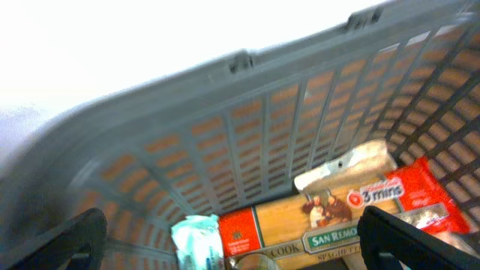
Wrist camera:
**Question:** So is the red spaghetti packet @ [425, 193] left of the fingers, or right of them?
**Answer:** Right.

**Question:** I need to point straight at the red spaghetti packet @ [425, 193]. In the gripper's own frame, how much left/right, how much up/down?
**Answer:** Right: 23.8 cm, down: 13.1 cm.

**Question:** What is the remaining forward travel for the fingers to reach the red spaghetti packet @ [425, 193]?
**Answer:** 17.5 cm.

